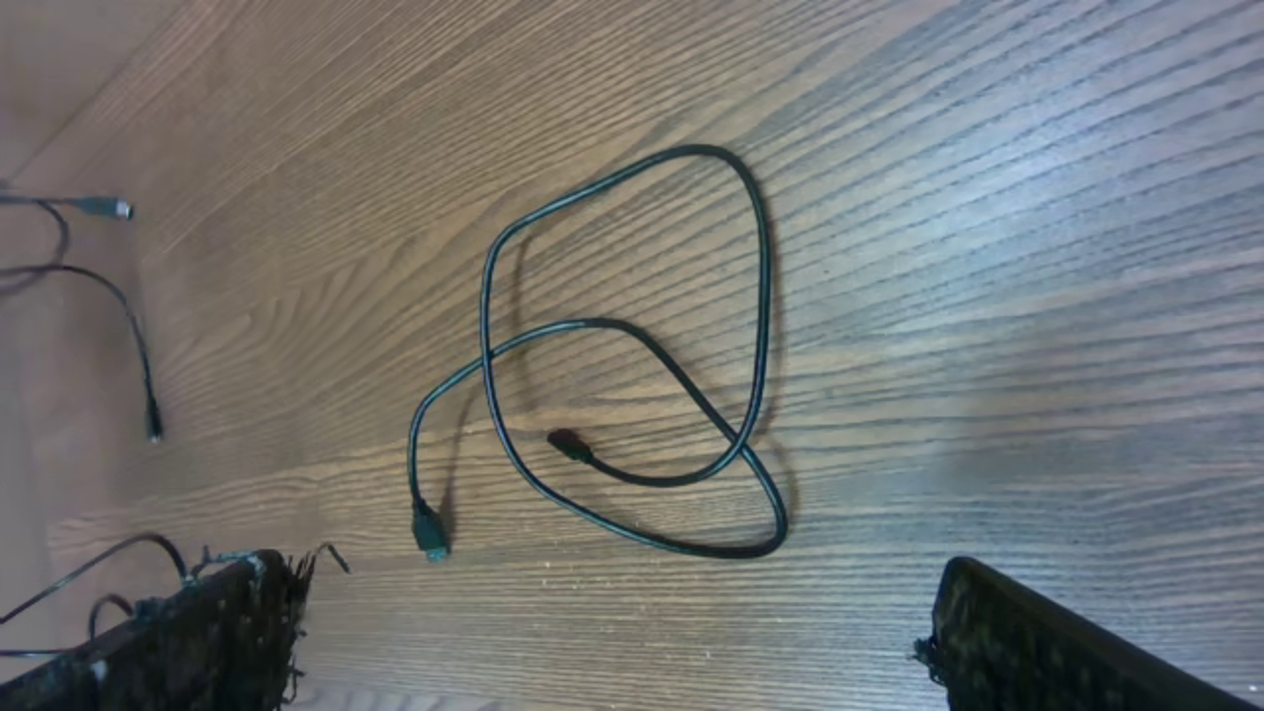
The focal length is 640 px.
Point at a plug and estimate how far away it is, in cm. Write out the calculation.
Location: (427, 524)
Opposite edges: (420, 503), (436, 560)
Apparent size = √((436 - 420)² + (560 - 503)²) = 59 px
Actual size ≈ 3.6 cm
Distance from the camera = focal length · actual size / apparent size = 640 · 3.6 / 59 = 39.1 cm
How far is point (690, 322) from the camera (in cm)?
30.1
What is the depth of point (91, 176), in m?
0.600
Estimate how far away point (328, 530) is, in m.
0.449
